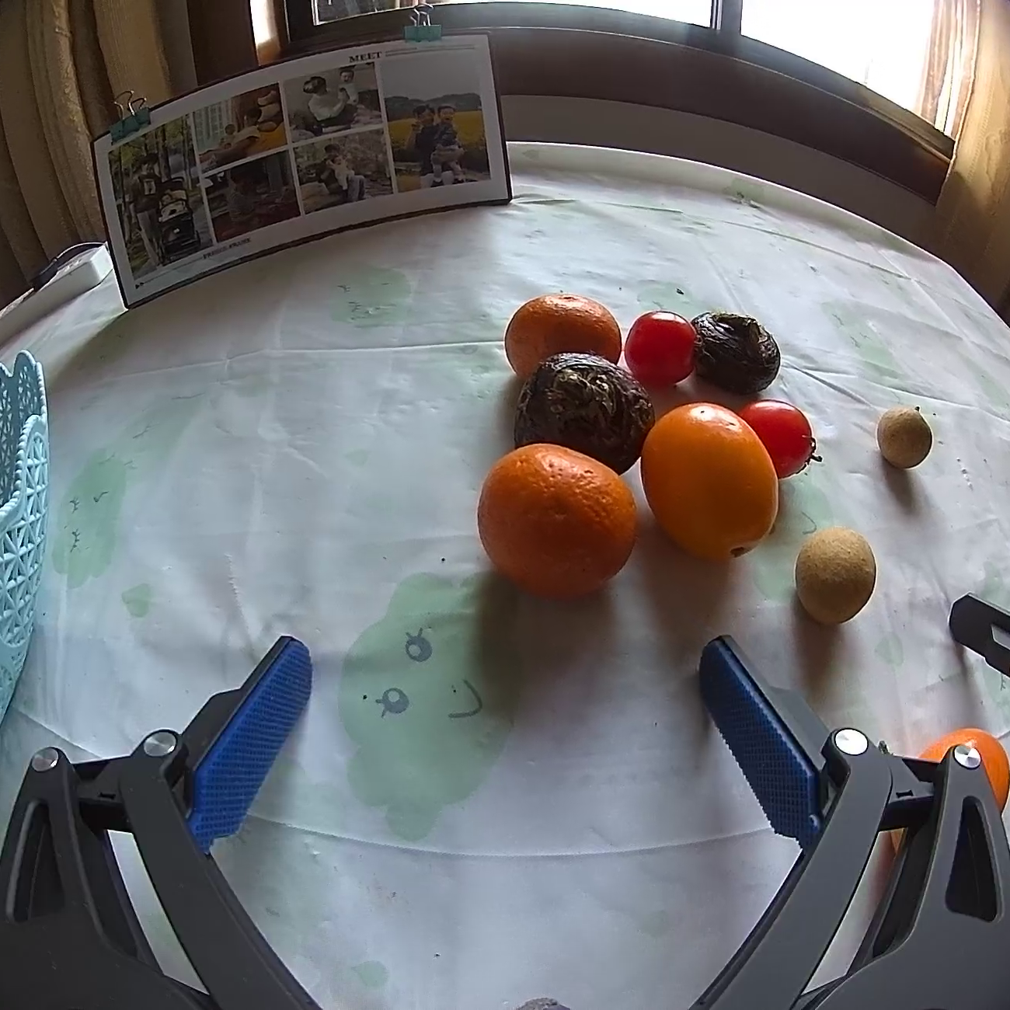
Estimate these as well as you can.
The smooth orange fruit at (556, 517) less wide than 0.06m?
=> yes
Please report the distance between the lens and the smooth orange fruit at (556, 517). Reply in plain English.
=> The estimated depth of the smooth orange fruit at (556, 517) from the camera is 10.0cm.
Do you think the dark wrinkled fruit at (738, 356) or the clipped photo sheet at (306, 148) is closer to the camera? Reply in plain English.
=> Between the dark wrinkled fruit at (738, 356) and the clipped photo sheet at (306, 148), the one closer to the camera is the dark wrinkled fruit.
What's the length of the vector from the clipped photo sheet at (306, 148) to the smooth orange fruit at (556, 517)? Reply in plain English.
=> As the crow flies, the clipped photo sheet at (306, 148) to the smooth orange fruit at (556, 517) is 30.6cm.
